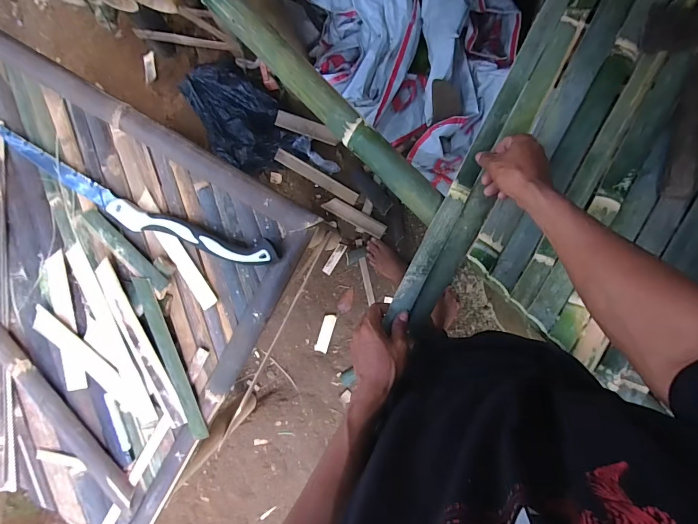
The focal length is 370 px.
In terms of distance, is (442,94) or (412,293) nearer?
(412,293)

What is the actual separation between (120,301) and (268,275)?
275 mm

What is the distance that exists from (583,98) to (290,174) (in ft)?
3.114

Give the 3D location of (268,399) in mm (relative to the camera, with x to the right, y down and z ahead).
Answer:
(-300, 510, 1394)

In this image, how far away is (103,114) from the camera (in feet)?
2.280

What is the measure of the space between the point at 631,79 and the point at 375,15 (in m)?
0.721

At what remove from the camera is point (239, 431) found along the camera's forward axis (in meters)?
1.384

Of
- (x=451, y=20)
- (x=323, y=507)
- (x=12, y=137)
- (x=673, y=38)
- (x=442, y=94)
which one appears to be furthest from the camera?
(x=442, y=94)

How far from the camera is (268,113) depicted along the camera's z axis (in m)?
1.261

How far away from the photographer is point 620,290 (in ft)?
1.073

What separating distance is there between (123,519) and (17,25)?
182.7 cm

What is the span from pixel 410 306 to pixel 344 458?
0.226 meters

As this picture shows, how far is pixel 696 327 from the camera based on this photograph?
27.6 centimetres

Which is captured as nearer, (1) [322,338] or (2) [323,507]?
(2) [323,507]

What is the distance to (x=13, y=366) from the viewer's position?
713 millimetres

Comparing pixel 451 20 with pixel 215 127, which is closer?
pixel 451 20

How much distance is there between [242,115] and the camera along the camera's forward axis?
4.062 ft

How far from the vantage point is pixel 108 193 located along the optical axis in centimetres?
70.3

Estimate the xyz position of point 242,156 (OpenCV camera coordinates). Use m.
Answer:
(-0.360, -0.358, 1.267)

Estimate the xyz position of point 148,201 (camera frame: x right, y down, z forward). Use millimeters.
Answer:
(-380, -115, 712)

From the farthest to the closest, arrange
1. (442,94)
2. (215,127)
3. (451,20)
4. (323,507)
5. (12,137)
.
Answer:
(215,127) → (442,94) → (451,20) → (12,137) → (323,507)

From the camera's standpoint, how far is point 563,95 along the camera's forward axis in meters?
0.547

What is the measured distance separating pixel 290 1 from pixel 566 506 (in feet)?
4.509
